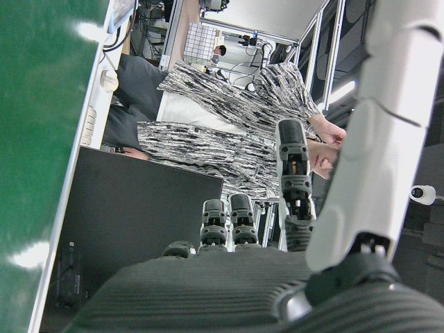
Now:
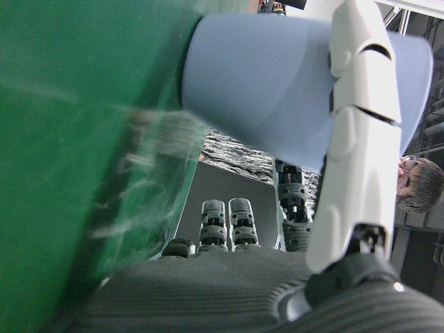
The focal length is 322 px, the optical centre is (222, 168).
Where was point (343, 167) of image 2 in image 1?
moved
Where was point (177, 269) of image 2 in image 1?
on the gripper
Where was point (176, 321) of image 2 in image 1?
on the gripper
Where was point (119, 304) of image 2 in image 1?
on the gripper
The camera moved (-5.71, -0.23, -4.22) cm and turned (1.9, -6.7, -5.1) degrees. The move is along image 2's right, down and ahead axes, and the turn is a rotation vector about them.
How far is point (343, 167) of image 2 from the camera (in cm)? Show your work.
In image 1: it moved, so can't triangulate
Estimated depth: about 7.5 cm
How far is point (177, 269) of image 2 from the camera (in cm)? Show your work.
In image 1: it moves with the camera, so can't triangulate
Estimated depth: about 9.9 cm
